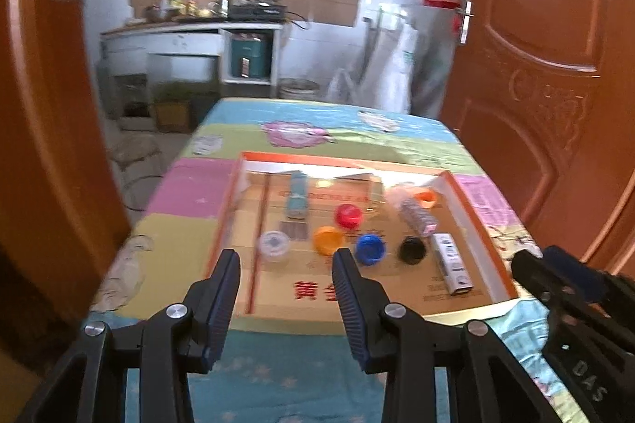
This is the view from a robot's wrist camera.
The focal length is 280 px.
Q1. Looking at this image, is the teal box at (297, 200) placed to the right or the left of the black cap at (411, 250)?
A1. Left

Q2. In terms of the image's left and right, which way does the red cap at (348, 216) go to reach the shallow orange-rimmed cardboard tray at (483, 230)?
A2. Right

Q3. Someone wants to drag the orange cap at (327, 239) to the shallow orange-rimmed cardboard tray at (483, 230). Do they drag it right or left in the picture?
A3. Right

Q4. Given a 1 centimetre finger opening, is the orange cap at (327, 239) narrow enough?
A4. No

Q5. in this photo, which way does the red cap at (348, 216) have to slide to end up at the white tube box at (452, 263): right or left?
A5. Right

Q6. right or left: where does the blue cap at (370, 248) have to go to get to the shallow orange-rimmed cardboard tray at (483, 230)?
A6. Right

